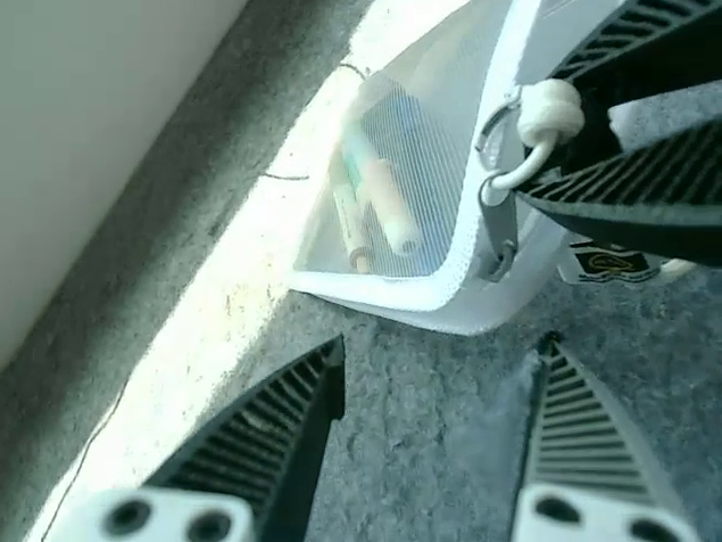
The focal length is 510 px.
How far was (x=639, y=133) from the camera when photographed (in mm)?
247

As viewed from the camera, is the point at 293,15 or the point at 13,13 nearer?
the point at 13,13

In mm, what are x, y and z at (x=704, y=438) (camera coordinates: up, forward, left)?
(-63, 193, -128)

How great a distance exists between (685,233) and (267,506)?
0.079 metres

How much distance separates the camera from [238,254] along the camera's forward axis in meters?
0.352

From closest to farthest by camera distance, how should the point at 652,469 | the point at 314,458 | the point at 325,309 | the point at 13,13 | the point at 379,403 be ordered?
1. the point at 652,469
2. the point at 314,458
3. the point at 379,403
4. the point at 325,309
5. the point at 13,13

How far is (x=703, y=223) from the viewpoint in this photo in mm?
79

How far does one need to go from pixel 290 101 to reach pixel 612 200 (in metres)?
0.324

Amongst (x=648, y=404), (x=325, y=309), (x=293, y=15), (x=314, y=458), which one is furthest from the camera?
(x=293, y=15)

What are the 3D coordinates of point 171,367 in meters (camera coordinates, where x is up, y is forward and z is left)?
(-0.064, 0.344, 0.127)

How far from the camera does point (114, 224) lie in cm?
43.7

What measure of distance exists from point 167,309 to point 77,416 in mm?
102

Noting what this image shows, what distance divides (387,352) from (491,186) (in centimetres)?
16.0

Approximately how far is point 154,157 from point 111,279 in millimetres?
112

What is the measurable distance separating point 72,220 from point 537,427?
1.445ft

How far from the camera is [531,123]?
0.355 feet

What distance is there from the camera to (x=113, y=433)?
34.8cm

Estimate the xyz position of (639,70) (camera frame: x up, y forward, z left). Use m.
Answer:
(0.042, 0.107, -0.058)

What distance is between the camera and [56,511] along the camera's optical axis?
1.144ft

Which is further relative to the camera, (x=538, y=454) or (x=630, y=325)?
(x=630, y=325)

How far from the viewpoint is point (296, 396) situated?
0.110 metres

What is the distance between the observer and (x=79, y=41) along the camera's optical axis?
1.248 ft
